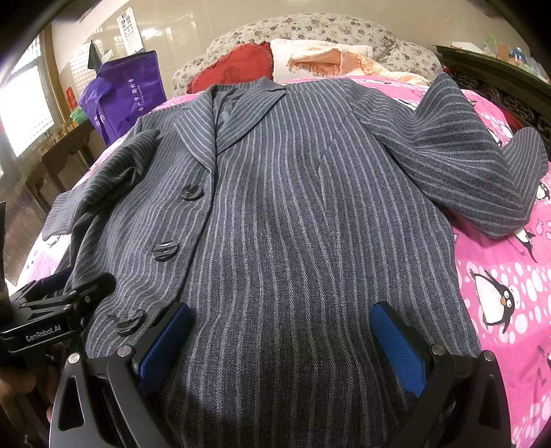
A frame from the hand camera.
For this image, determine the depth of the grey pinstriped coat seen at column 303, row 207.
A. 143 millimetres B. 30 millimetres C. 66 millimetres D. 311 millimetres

A.

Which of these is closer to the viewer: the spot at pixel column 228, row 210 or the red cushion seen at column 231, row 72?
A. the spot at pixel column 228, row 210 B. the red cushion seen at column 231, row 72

A.

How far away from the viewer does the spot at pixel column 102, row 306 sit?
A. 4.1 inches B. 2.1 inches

A.

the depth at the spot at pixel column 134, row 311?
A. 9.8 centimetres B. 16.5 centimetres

A.

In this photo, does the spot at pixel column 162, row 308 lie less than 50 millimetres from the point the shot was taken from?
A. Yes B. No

B.

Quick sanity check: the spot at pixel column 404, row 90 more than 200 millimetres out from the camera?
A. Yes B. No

A.

